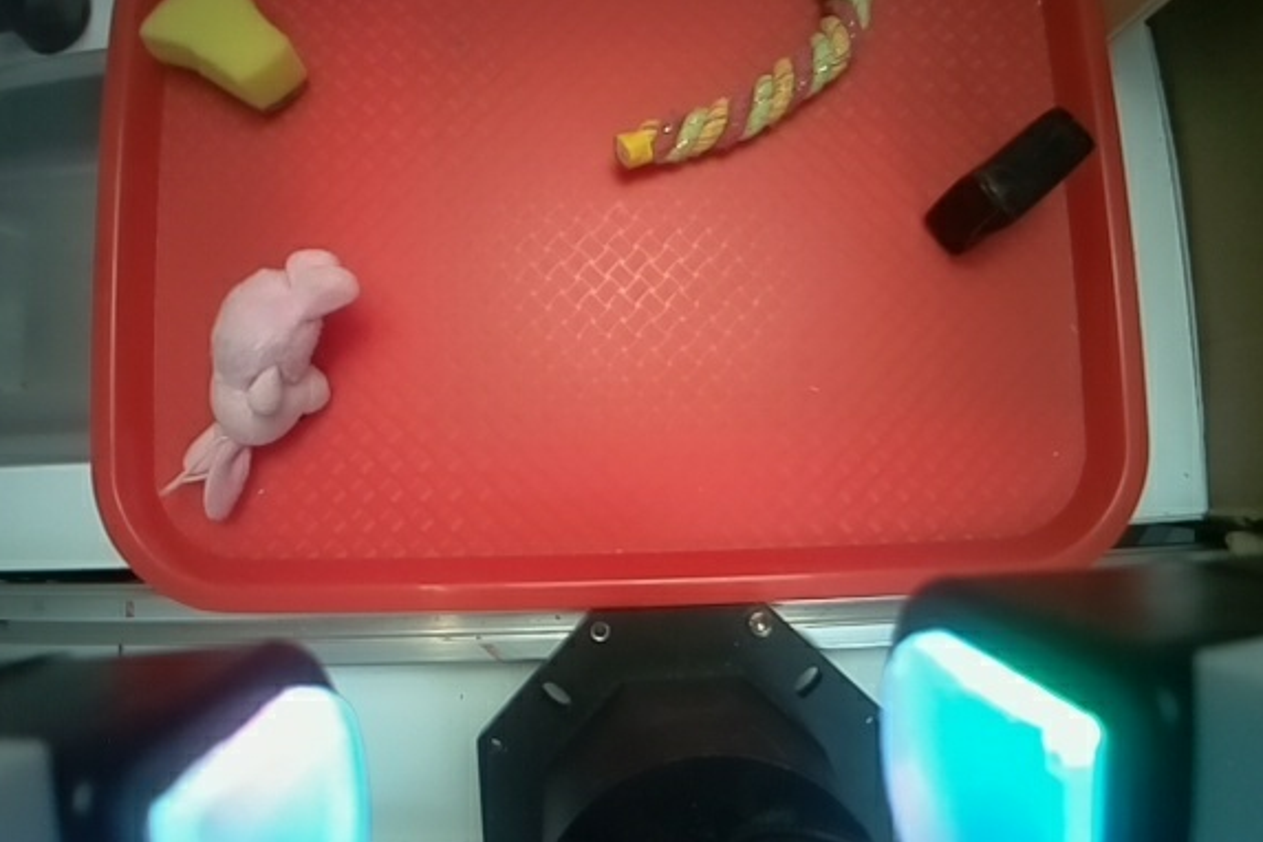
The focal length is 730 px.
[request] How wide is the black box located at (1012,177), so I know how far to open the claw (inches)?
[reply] 0.9 inches
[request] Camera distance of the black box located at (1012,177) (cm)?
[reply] 25.3 centimetres
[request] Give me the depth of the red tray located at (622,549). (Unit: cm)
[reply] 27.7 centimetres
